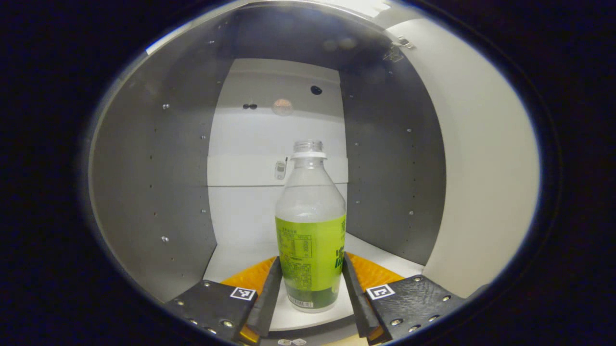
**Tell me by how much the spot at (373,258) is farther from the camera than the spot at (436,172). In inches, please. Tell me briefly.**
Just about 3.2 inches.

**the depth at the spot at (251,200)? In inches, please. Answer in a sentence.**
The depth is 13.2 inches.

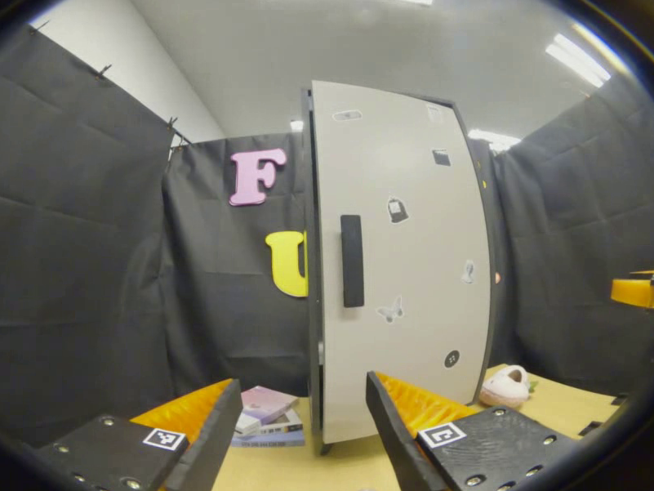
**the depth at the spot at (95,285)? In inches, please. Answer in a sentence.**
The depth is 19.4 inches.

